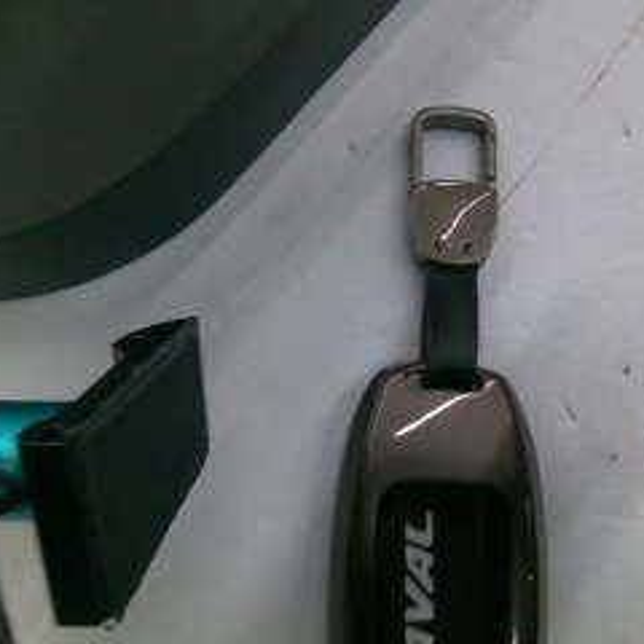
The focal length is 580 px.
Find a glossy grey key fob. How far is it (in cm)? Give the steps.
Pixel: (436, 567)
Endpoints: (342, 504), (540, 504)
Size in the image = 540 - 342 = 198 px
Physical size ≈ 3.9 cm
Depth = focal length · physical size / size in the image = 580 · 3.9 / 198 = 11.4 cm
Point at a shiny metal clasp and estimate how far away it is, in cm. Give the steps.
Pixel: (452, 205)
Endpoints: (411, 186), (495, 186)
Size in the image = 495 - 411 = 84 px
Physical size ≈ 2.0 cm
Depth = focal length · physical size / size in the image = 580 · 2.0 / 84 = 13.8 cm
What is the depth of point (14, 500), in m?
0.071
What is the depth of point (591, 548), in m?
0.127
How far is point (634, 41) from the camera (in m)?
0.157
